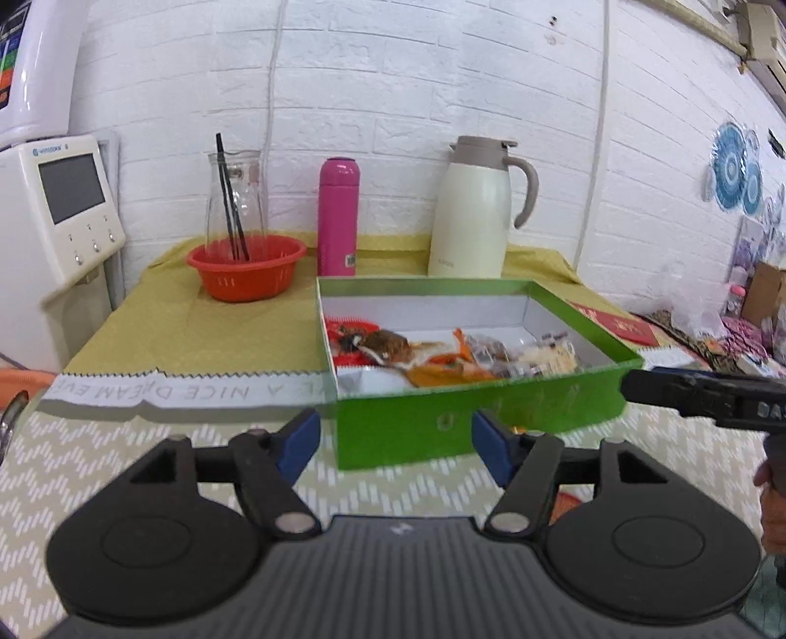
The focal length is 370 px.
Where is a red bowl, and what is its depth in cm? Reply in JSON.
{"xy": [246, 270], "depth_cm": 42.4}
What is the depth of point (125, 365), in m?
0.301
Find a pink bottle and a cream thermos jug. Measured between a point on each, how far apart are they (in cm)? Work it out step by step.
Pink bottle: at (338, 216), depth ≈ 52.5 cm
Cream thermos jug: at (474, 211), depth ≈ 54.4 cm
Gap across the image ≈ 20.9 cm
Depth gap = 54.4 − 52.5 = 1.9 cm
Total distance = √(gap across the image² + depth gap²) = √(20.9² + 1.9²) = 21.0 cm
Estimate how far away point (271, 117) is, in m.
0.500
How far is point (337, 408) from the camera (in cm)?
21.0
